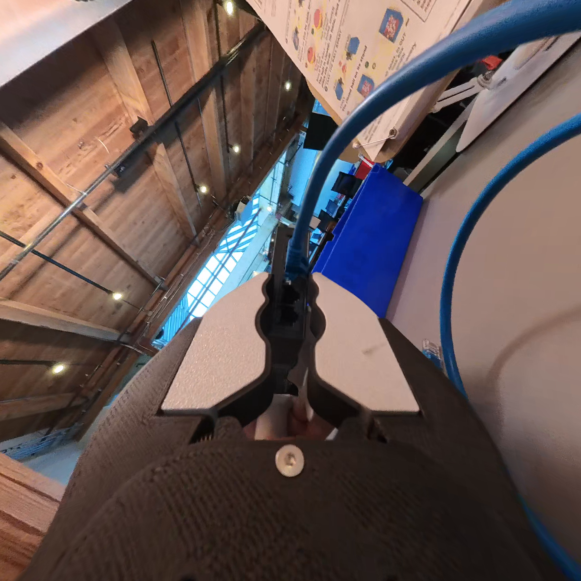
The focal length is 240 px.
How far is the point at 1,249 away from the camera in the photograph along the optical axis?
93.17 inches

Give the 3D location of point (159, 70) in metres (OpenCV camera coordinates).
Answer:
(-1.578, -2.653, 2.933)

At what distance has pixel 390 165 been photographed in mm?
1873

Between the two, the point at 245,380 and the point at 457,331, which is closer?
the point at 245,380

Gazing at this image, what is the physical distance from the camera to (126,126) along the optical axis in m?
2.90

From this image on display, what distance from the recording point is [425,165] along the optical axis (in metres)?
0.52

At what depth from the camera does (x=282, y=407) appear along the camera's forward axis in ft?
0.66

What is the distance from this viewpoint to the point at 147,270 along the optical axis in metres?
4.32

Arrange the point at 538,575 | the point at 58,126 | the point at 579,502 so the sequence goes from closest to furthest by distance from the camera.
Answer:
1. the point at 538,575
2. the point at 579,502
3. the point at 58,126

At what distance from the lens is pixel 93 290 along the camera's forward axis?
3.73 meters

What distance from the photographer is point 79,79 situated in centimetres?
224.6

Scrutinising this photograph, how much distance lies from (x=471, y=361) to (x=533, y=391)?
42mm

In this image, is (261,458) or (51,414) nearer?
(261,458)

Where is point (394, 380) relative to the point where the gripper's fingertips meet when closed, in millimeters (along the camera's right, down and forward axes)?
(30, 34, -74)

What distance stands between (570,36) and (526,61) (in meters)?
0.06

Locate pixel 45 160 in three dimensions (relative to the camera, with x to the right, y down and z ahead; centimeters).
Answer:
(-234.3, -124.3, 233.2)

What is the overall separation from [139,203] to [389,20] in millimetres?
4364

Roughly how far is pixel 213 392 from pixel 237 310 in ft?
0.12

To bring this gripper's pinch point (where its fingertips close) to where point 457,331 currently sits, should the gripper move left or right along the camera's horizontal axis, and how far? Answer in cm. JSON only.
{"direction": "right", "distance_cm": 12.8}

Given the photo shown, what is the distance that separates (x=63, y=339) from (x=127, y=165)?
2.81 meters

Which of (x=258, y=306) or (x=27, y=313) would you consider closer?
(x=258, y=306)

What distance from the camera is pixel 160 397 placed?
0.217 ft

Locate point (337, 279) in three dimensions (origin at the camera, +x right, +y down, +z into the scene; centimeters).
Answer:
(6.1, -1.4, 31.4)

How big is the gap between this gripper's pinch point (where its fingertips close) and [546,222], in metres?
0.17

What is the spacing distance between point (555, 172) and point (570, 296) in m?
0.11

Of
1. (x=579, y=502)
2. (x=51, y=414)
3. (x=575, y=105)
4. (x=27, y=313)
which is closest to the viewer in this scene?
(x=579, y=502)

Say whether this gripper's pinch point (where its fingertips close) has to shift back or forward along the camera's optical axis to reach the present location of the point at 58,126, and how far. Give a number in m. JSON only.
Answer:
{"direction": "forward", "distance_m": 2.147}
